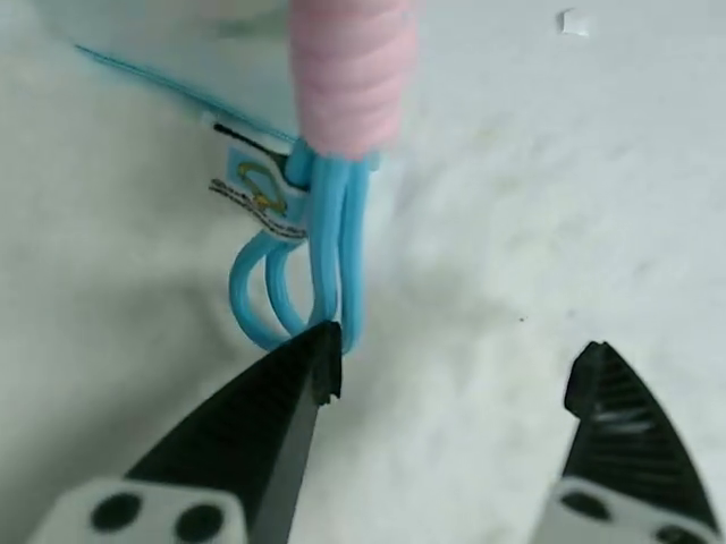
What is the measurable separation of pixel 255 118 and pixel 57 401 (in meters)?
0.12

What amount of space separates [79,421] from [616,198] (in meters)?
0.20

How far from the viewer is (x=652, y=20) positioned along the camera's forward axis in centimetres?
23.5

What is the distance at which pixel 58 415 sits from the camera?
6.09 inches

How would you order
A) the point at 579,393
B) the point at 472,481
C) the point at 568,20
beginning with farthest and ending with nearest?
the point at 568,20 → the point at 472,481 → the point at 579,393

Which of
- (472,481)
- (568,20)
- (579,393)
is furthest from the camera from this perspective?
(568,20)

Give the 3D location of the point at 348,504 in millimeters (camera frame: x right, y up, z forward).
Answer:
(-3, -72, 154)

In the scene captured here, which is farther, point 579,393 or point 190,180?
point 190,180

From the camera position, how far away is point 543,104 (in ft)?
0.70

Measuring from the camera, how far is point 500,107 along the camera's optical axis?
21.0 centimetres

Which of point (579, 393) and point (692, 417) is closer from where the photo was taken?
point (579, 393)

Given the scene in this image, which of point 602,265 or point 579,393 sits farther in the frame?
point 602,265

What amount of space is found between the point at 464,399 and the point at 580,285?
0.06m

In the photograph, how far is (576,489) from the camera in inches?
3.13

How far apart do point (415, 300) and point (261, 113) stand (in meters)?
0.09

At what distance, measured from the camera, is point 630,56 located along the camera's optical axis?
8.91 inches

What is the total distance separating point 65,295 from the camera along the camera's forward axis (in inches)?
6.58

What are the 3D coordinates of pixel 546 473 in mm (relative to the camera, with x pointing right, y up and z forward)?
(60, -66, 163)

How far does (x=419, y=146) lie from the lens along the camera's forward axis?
200 mm

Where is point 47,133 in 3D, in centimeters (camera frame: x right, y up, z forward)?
(-11.2, 4.8, 18.7)

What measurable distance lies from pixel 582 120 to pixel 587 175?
2.6 centimetres

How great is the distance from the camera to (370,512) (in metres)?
0.15

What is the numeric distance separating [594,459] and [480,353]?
87mm
